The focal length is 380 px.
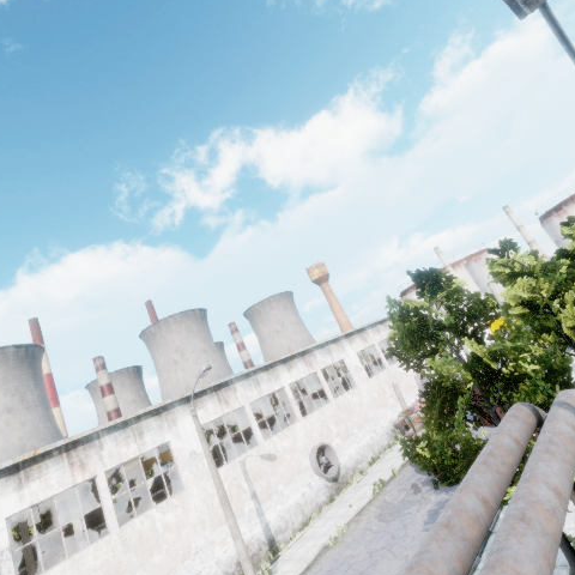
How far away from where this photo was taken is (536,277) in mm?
21350

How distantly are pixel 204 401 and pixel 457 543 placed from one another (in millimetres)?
20858

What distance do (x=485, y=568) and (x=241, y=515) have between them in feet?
70.5

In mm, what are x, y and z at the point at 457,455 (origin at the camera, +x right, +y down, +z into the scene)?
(4657, 4612, 11343)

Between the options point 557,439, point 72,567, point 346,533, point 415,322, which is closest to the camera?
point 557,439

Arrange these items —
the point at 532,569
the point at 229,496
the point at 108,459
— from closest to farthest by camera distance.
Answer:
the point at 532,569 < the point at 108,459 < the point at 229,496

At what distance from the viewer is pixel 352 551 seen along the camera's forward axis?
19367 millimetres

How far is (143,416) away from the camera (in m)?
21.7

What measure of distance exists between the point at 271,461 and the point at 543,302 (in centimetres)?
1856

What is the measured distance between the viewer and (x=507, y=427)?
8.28m

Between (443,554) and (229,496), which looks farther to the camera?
(229,496)

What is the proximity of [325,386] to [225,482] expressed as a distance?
11.7 metres

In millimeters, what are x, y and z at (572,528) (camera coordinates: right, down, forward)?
(9357, 7905, 13929)

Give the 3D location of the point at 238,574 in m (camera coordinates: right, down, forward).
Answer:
(-2.65, 14.94, 21.46)

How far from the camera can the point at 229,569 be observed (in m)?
21.2

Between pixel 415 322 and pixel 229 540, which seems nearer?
pixel 415 322

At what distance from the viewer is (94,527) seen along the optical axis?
32.8 meters

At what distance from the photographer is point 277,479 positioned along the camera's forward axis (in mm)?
25483

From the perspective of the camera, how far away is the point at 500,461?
716 cm

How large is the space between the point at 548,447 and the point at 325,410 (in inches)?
1004

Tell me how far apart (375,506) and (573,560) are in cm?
1448

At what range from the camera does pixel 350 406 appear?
3312 centimetres

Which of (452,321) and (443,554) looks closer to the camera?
(443,554)
